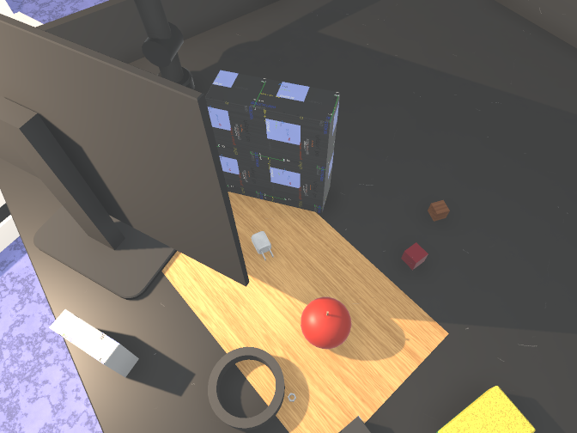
The distance from the camera to the surface at (108, 359) is 515 millimetres.
The charger located at (261, 243) is more remote from the camera than the surface at (88, 63) by 333 millimetres.
The depth of the surface at (482, 234) is 681 millimetres.
